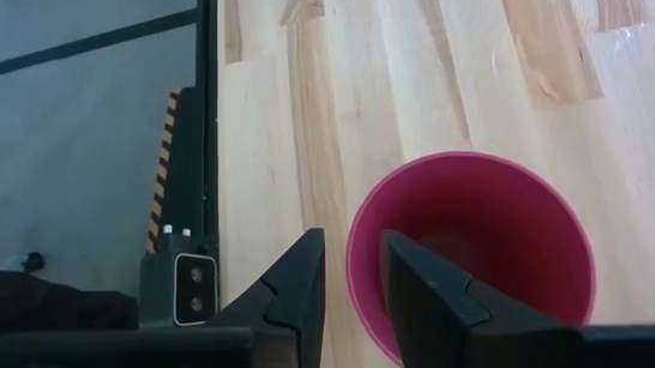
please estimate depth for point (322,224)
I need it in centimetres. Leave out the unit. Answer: 27.4
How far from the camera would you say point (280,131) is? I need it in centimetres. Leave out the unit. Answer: 30.1
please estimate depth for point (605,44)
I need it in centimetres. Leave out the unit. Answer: 26.2
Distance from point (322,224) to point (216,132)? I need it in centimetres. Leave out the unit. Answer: 11.8
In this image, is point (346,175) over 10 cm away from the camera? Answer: yep
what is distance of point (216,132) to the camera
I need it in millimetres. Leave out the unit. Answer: 315
